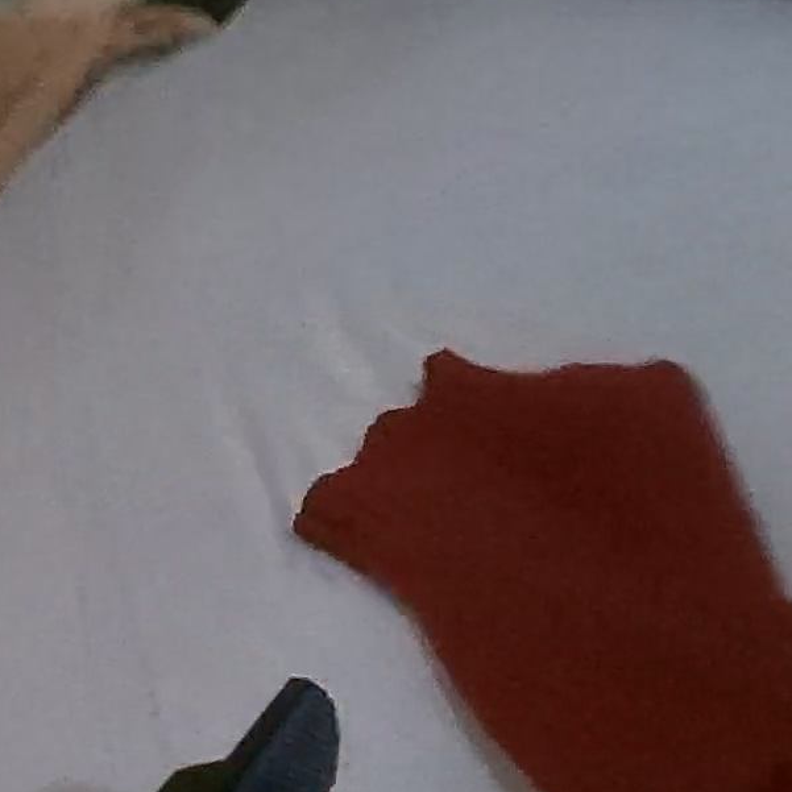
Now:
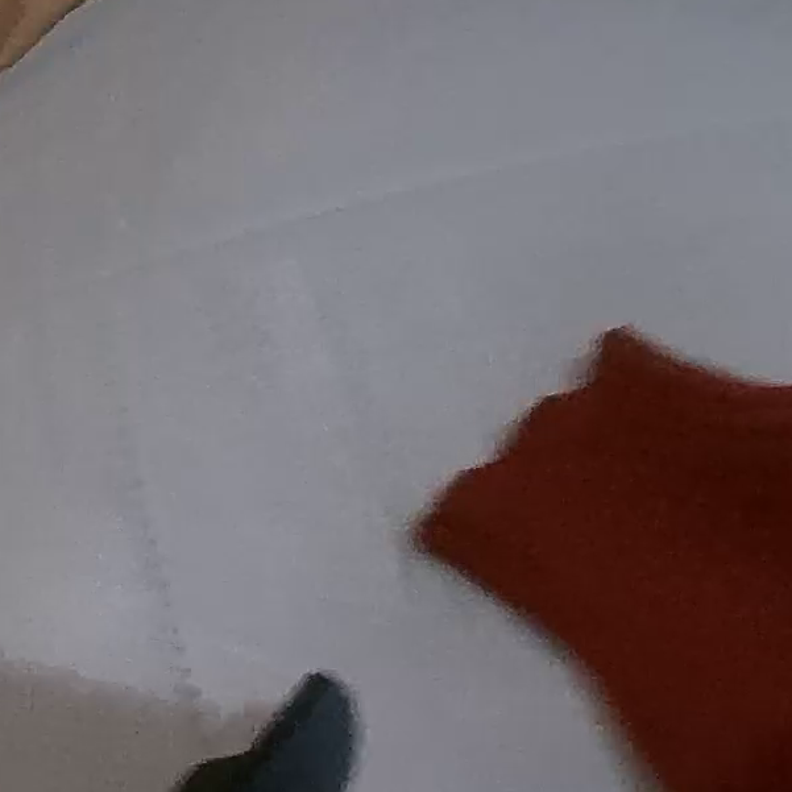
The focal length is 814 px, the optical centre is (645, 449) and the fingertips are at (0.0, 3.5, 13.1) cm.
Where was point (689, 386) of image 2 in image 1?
[488, 386]
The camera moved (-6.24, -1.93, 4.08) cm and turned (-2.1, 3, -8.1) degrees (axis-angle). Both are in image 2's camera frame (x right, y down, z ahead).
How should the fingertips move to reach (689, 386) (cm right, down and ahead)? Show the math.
Same point in image 1: (488, 386)
Lens distortion: small
Without the rotation = (488, 386) rotated by (2.1, -3, 8.1) degrees = (455, 330)
Disparity in x = 455 − 689 = -234 px
Pixels from centre = 455 − 645 = -190 px
Depth = (focal length × move right − pixels from centre × move ahead) / disparity = (814 × (-6.24) − (-190) × 4.08) / (-234) = (-5079.36 − (-775.2)) / (-234) = -4304.16 / (-234) = 18.4 cm
Right of the camera = (x − centre x) × depth / focal length = (689 − 645) × 18.4 / 814 = 1.0 cm
Down from the camera = (y − centre y) × depth / focal length = (386 − 449) × 18.4 / 814 = -1.4 cm
From the fingertips = (right, down, depth) − fingertips = (1.0, -1.4, 18.4) − (0.0, 3.5, 13.1) = (1.0, -4.9, 5.3) cm
Between the fingers? no
